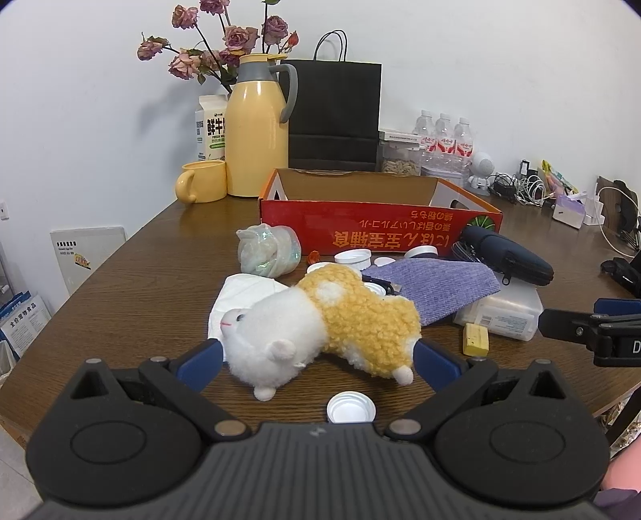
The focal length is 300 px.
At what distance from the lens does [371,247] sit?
0.367 m

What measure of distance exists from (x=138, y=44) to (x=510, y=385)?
109.1 cm

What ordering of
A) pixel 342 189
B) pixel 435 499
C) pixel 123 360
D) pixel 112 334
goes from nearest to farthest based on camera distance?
pixel 435 499 → pixel 123 360 → pixel 112 334 → pixel 342 189

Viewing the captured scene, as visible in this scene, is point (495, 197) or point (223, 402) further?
point (495, 197)

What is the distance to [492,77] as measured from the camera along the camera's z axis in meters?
0.688

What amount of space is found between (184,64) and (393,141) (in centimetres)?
51.4

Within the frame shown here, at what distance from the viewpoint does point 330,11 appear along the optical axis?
60.8 cm

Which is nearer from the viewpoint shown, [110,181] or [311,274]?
[311,274]

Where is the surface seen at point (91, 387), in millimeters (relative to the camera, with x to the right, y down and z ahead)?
(-74, 39, 71)

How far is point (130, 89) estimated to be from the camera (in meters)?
0.671

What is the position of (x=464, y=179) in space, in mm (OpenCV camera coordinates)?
(447, -268, 811)

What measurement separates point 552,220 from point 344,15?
2.695 ft

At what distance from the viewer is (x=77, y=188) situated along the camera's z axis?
79.8 cm

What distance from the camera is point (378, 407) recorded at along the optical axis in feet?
0.588

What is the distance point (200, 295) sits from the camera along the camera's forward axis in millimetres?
288

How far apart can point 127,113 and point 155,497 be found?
40.42 inches

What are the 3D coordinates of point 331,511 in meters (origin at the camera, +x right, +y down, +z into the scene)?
(0.002, 0.040, 0.037)

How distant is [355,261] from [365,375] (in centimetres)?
14.0

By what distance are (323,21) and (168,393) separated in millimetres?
909

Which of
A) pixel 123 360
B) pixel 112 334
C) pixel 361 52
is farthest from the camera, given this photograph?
pixel 361 52

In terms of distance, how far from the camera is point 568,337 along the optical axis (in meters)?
0.132

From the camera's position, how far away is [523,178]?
2.591ft

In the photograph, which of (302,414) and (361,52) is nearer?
(302,414)
